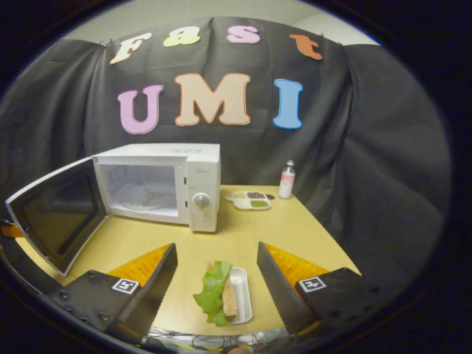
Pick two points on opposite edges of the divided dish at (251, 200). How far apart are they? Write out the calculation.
Real size: about 17.6 cm
Edges: (230, 200), (269, 200)
Size in the image = 269 - 230 = 39 px
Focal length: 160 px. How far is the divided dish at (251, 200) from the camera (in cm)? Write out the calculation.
Distance = focal length * real size / size in the image = 160 * 17.6 / 39 = 72.2 cm
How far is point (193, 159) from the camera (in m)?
0.381
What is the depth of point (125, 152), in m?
0.447
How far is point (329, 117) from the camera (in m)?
0.620
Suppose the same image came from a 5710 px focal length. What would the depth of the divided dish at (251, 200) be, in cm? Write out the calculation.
Distance = focal length * real size / size in the image = 5710 * 17.6 / 39 = 2576.8 cm
